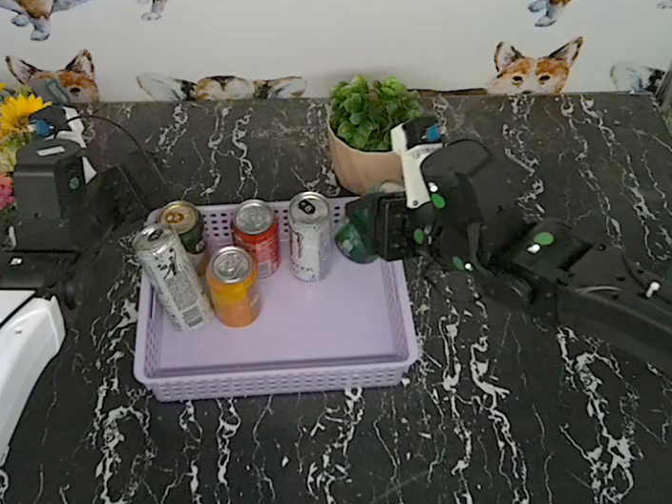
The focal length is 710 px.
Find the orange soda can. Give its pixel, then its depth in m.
(233, 282), 0.895 m
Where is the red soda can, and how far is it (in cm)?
(255, 228), 94.3 cm
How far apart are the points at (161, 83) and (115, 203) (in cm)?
53.5
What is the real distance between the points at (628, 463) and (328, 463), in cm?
35.9
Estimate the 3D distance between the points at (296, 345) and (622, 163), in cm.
60.8
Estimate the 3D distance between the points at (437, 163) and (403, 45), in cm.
60.3
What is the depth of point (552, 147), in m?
1.18
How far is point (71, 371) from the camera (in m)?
0.93
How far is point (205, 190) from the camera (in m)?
1.12
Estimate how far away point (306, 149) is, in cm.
117.7
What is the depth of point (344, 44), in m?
1.20
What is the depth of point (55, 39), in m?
1.17
